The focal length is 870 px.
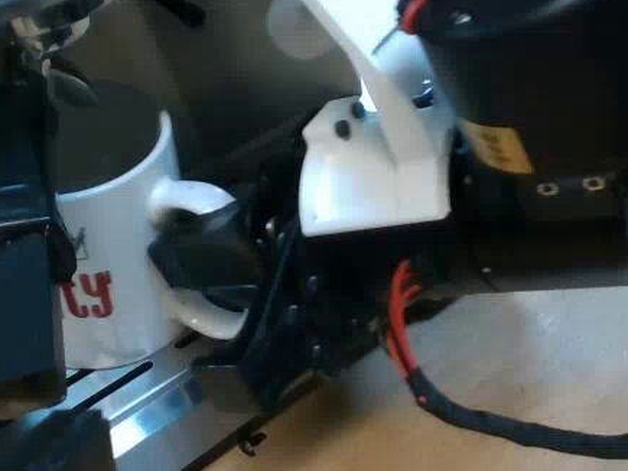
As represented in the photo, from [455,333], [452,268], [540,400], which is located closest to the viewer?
[452,268]

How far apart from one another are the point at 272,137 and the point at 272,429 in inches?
6.62

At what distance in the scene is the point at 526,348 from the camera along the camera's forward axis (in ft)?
1.469

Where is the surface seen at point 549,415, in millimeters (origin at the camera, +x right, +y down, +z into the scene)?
(113, 87, 416)

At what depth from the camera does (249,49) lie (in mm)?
460

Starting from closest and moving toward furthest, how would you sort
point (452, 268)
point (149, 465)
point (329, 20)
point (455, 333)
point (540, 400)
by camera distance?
point (329, 20), point (452, 268), point (149, 465), point (540, 400), point (455, 333)

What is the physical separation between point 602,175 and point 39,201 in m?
0.145

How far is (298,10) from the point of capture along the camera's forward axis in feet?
0.815

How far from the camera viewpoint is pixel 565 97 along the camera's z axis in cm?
19.6

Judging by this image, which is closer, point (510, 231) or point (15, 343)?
point (15, 343)

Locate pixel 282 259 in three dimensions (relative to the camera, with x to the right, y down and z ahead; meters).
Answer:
(-0.010, 0.007, 0.265)

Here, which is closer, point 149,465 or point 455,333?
point 149,465

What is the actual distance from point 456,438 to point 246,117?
0.670ft

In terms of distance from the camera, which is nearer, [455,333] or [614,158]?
[614,158]

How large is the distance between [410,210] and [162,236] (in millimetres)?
126

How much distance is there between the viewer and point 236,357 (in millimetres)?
249

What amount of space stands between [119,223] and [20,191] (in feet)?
0.315

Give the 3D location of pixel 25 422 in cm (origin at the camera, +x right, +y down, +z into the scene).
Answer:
(-11.5, 7.5, 35.5)

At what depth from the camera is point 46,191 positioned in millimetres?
240

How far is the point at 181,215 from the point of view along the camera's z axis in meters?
0.338

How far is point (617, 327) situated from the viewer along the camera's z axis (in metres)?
0.457

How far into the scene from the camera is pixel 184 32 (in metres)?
0.425

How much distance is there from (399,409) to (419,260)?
0.179 metres
